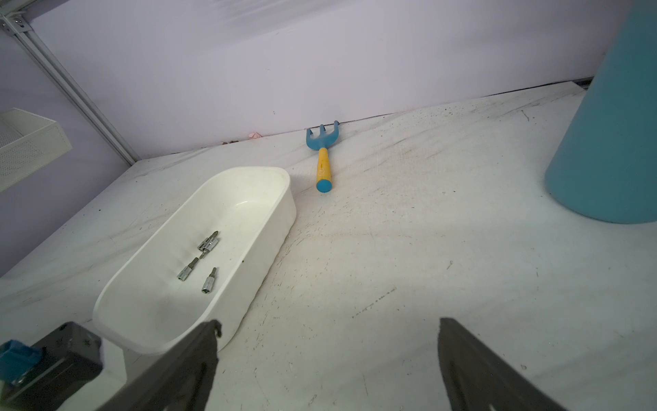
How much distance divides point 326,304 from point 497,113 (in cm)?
42.7

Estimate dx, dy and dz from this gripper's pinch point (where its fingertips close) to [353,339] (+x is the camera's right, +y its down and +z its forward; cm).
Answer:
(2.7, 7.3, 12.5)

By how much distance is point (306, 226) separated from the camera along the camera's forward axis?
340 millimetres

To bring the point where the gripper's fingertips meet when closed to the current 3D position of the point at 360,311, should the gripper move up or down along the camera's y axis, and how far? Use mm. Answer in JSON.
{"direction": "down", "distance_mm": 55}

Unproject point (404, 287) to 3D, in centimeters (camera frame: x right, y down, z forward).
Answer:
(8.5, 8.4, 24.2)

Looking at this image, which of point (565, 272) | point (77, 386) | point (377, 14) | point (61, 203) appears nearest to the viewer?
point (77, 386)

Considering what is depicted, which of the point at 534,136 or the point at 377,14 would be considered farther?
the point at 377,14

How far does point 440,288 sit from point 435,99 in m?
0.388

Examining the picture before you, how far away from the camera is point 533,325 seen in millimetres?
192

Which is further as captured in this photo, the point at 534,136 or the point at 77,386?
the point at 534,136

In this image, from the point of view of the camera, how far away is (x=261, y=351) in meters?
0.234

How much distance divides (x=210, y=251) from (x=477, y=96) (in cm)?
56.2

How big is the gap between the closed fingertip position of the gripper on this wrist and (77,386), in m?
0.161

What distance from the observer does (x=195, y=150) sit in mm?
668

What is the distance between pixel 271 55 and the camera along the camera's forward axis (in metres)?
0.476

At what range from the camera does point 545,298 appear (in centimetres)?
20.2

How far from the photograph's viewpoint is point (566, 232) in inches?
9.35

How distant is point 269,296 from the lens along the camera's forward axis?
0.275 meters

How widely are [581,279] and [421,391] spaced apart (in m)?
0.171

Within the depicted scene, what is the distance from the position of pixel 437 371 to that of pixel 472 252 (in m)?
0.119

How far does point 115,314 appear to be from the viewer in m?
0.256

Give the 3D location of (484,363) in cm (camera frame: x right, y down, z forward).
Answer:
(4.8, 4.5, 6.9)

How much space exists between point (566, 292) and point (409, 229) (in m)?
0.143

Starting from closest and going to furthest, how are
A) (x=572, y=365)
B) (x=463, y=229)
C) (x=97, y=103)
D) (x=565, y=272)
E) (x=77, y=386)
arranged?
1. (x=77, y=386)
2. (x=572, y=365)
3. (x=565, y=272)
4. (x=463, y=229)
5. (x=97, y=103)

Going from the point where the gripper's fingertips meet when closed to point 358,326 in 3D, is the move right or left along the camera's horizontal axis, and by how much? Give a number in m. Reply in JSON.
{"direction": "right", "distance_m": 0.033}

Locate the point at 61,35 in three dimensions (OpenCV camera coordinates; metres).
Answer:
(-0.615, -0.359, 0.535)

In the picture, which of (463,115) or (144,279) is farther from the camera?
(463,115)
